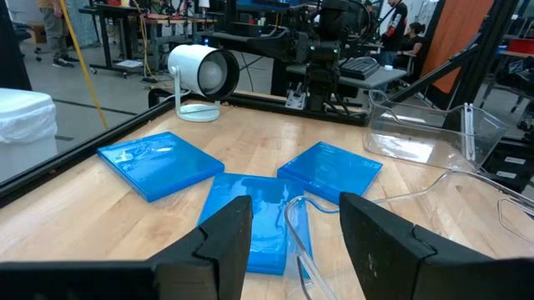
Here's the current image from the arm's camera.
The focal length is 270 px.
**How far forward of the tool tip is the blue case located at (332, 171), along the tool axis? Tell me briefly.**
Around 13.5 inches forward.

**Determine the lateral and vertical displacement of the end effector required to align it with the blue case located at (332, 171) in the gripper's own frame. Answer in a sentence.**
The sideways and vertical offset from the gripper's axis to the blue case located at (332, 171) is 4.0 inches right and 5.5 inches down.

